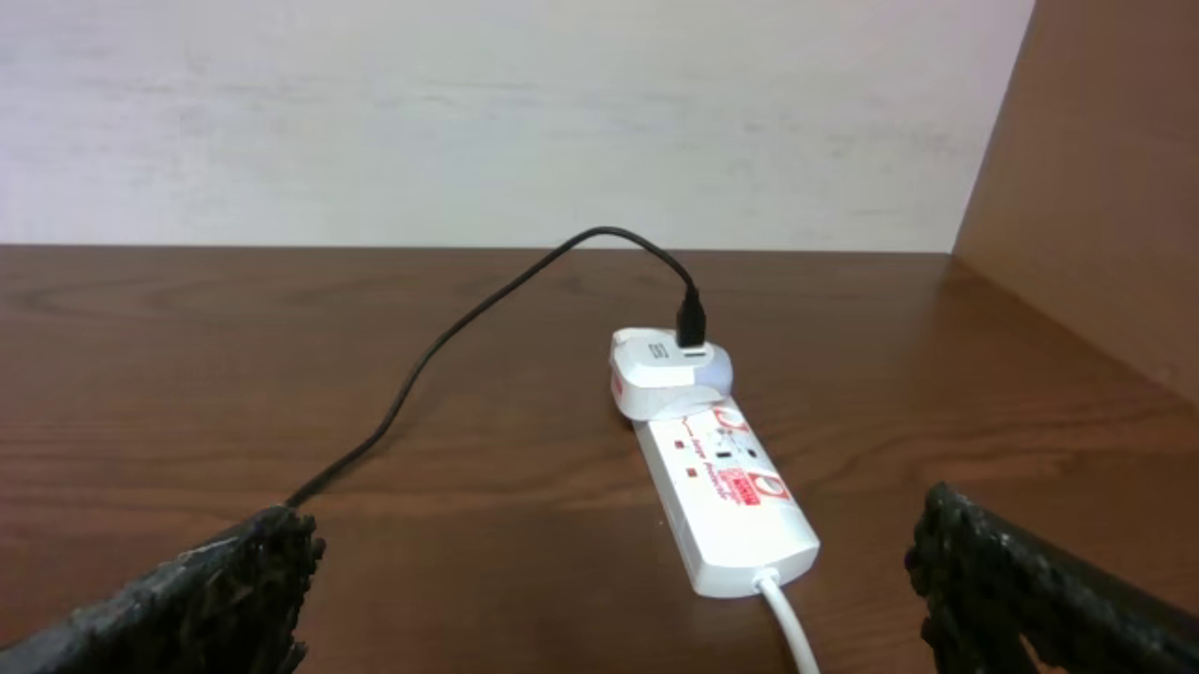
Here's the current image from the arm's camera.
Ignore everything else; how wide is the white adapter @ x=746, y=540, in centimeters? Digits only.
6.6

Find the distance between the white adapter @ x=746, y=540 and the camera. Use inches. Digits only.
11.3

